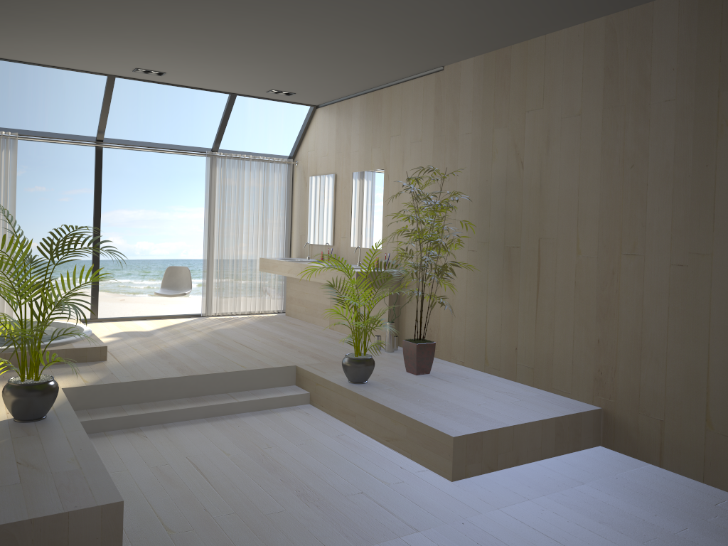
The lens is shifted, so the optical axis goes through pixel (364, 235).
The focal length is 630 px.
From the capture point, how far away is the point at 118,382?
4.66m

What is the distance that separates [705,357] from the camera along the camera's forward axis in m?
3.79

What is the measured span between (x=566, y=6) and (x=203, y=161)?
584 inches

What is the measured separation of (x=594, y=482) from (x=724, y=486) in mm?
740

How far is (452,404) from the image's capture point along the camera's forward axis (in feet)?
14.3

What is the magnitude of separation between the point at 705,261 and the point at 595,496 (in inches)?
60.5

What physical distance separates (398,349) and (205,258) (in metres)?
2.97

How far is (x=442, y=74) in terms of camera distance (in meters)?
5.96

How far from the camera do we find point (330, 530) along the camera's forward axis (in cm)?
304

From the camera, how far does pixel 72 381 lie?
464 centimetres

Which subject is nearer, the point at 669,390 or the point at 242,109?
the point at 669,390

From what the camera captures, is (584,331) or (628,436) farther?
(584,331)

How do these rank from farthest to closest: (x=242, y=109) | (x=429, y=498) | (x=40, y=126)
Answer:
(x=242, y=109), (x=40, y=126), (x=429, y=498)

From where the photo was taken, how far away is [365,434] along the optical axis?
4463mm

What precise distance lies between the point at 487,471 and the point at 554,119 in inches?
103

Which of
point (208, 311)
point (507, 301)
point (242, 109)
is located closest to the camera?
point (507, 301)

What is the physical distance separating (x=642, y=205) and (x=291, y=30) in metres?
2.93

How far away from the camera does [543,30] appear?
15.7 ft

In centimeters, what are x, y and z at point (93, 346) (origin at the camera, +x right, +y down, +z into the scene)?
(-229, 94, 532)

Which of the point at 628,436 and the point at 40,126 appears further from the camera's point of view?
the point at 40,126

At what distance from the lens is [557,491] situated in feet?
11.8

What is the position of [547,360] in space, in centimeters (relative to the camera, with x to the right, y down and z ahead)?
(140, 96, 482)

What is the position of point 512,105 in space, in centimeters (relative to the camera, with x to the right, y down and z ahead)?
(123, -107, 518)
